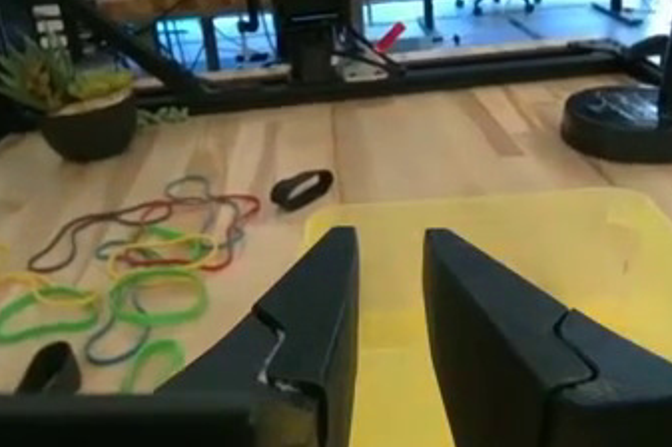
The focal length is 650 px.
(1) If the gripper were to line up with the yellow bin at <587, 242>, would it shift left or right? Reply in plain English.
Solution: The side of the gripper that the yellow bin at <587, 242> is on is the right.
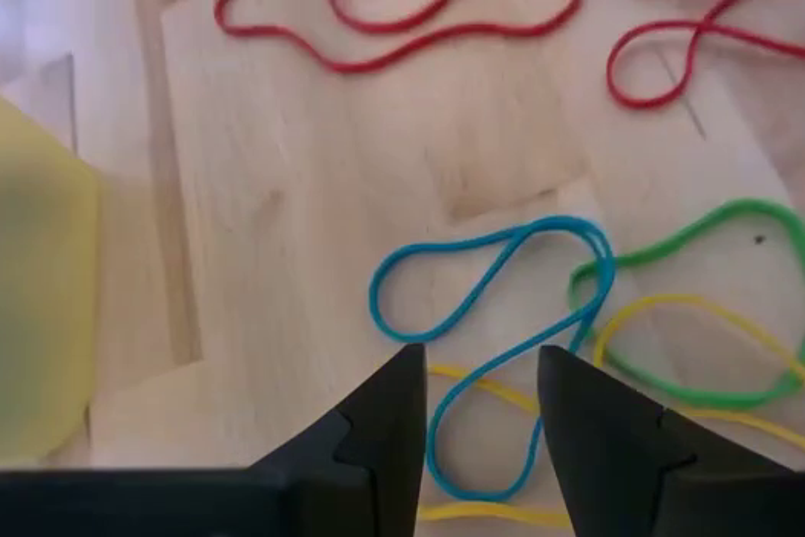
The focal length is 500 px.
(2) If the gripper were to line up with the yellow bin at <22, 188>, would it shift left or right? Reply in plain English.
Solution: The side of the gripper that the yellow bin at <22, 188> is on is the left.
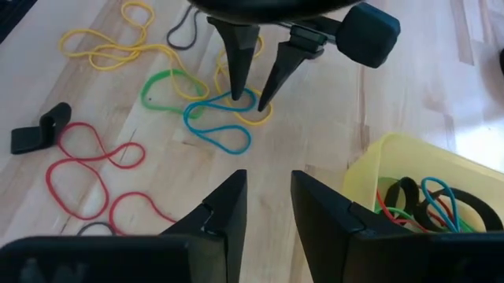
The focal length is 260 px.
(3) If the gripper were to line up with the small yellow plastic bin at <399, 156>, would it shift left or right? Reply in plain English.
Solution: The side of the gripper that the small yellow plastic bin at <399, 156> is on is the right.
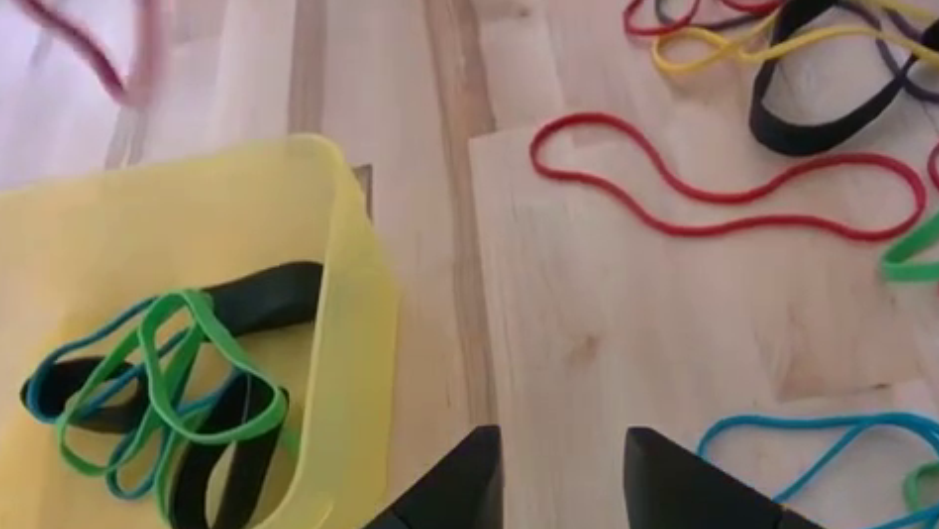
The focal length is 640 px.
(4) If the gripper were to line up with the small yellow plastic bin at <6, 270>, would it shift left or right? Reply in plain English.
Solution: The side of the gripper that the small yellow plastic bin at <6, 270> is on is the left.
